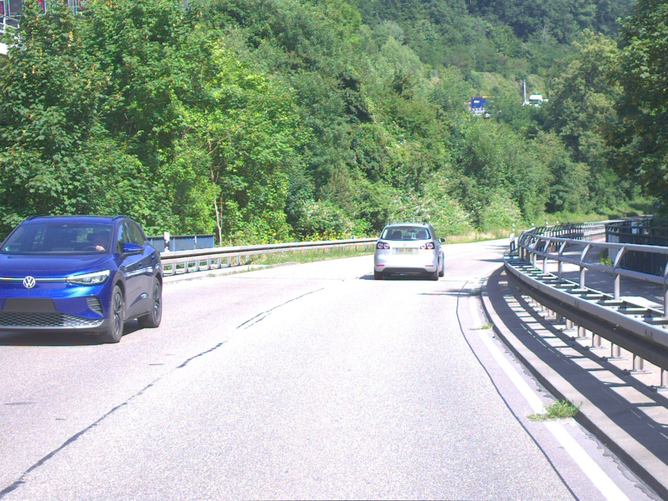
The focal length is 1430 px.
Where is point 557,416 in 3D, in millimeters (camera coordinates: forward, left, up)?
(11105, -1735, -1286)

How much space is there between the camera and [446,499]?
7.87 meters

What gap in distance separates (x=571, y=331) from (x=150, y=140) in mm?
27742

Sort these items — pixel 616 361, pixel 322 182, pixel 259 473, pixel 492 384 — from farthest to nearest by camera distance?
pixel 322 182, pixel 616 361, pixel 492 384, pixel 259 473

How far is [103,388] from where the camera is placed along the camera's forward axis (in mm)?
12695

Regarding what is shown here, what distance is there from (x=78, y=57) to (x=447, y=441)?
2786 cm

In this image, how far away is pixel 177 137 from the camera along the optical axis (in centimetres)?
4565

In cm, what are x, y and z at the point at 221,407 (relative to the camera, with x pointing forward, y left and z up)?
(1148, 90, -125)

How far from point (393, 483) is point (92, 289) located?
10.2 meters

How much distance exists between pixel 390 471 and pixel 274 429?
172 cm

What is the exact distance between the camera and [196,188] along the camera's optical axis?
4681cm

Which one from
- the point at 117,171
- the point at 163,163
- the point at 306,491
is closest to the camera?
the point at 306,491

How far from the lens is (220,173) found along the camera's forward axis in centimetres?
5150

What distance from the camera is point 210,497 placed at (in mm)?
7919

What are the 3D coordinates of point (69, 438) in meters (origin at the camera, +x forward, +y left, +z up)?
(9.87, 1.82, -1.29)

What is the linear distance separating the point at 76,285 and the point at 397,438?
352 inches

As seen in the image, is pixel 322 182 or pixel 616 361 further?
pixel 322 182

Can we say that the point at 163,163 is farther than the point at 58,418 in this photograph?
Yes

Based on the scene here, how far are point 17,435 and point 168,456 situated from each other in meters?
1.39

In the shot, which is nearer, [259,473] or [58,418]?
[259,473]

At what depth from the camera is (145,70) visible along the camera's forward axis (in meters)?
43.6

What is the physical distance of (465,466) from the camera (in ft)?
29.3

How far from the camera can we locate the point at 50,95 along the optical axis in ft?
119
